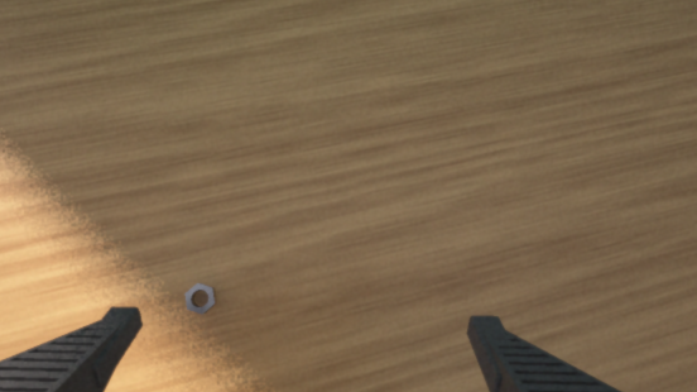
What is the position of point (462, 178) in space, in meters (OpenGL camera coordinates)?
(0.064, 0.010, -0.225)

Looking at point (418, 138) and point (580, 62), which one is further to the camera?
point (580, 62)

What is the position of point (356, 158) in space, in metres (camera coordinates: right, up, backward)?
(0.004, 0.021, -0.220)

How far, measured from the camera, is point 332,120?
224mm

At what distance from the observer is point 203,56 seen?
0.224m

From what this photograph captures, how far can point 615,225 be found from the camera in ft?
0.752

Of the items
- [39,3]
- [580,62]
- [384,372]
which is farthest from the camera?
[580,62]

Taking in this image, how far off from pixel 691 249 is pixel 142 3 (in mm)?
342

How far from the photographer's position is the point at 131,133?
0.685ft

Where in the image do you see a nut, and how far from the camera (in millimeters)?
(195, 305), 190 millimeters

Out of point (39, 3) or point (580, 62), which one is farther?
point (580, 62)

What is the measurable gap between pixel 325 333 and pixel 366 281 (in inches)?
1.30

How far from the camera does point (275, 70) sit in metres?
0.227

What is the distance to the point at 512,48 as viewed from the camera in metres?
0.248

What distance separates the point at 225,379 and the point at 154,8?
206 mm

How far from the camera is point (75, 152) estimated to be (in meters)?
0.203

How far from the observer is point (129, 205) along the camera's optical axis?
0.200 meters

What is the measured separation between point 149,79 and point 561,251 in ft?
0.803
